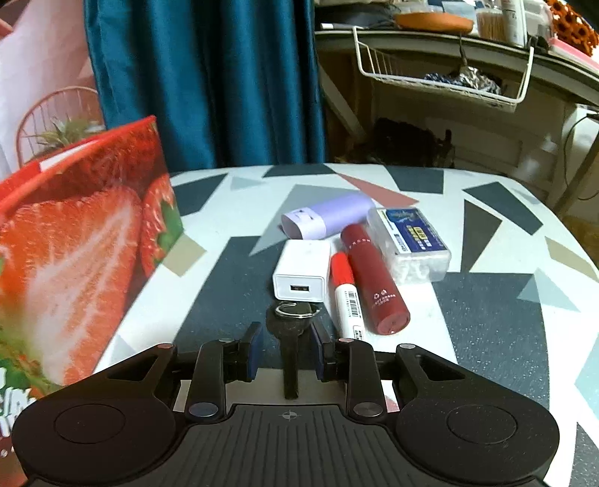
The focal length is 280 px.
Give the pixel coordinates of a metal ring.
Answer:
(298, 314)

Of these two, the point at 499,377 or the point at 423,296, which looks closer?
the point at 499,377

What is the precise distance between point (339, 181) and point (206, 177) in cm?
21.5

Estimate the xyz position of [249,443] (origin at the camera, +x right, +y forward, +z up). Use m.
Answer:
(-0.007, 0.047, -0.036)

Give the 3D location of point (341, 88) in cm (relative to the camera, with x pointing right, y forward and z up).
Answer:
(17.9, 77.1, 56.2)

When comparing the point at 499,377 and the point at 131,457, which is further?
the point at 499,377

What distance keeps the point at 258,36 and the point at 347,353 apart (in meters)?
0.52

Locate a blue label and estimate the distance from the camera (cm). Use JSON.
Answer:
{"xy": [410, 244], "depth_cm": 19.8}

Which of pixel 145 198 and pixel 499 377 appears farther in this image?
pixel 145 198

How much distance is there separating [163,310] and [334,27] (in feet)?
2.03

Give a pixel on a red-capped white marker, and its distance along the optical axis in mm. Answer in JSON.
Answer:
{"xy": [346, 295], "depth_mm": 180}

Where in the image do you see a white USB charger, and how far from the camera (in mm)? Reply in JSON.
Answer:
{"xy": [303, 271], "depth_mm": 188}

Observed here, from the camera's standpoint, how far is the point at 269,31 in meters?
0.41

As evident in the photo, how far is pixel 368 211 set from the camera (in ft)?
0.81

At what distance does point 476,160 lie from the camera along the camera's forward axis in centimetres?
80.9

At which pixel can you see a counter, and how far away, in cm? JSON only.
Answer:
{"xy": [487, 307], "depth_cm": 17.4}

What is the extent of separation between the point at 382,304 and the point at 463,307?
2.93 inches

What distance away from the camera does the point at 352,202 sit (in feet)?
0.87

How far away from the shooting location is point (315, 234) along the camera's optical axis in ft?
0.80

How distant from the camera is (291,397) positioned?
14.1 cm

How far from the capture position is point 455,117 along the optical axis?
787 millimetres

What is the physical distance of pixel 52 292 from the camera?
0.12m

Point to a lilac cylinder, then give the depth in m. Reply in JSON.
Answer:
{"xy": [329, 220], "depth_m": 0.250}
